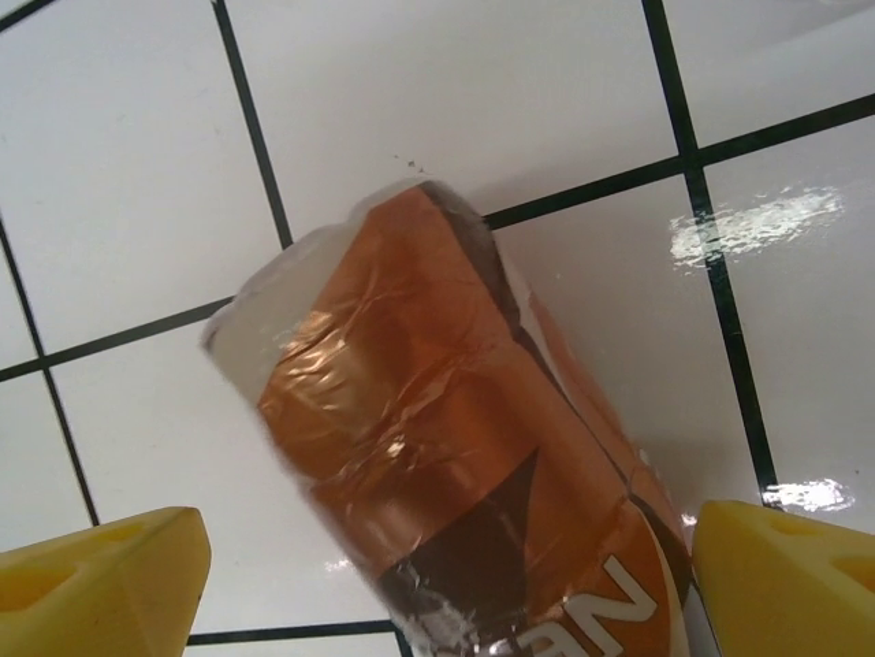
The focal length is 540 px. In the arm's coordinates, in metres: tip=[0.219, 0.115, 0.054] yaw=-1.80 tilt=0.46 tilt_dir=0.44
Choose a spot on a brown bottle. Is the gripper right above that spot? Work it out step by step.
Brown bottle: pixel (410, 411)
Going straight down, the gripper lands at: (449, 533)
Offset right in the picture: about 0.001 m
Offset up in the picture: about 0.026 m
Picture right, in the arm's axes = (cos(yaw), sin(yaw)) = (cos(-1.80), sin(-1.80)) = (-0.227, -0.974)
Picture up, in the arm's axes = (-sin(yaw), cos(yaw)) = (0.974, -0.227)
Move = offset right * picture right + offset up * picture up = 0.001 * (-0.227, -0.974) + 0.026 * (0.974, -0.227) = (0.025, -0.007) m
New position = tip + move = (0.219, 0.115) + (0.025, -0.007) = (0.244, 0.108) m
Length of the move = sqrt(0.025^2 + (-0.007)^2) = 0.026 m
Lined up (within 0.02 m)? 0.026 >= 0.02, so no
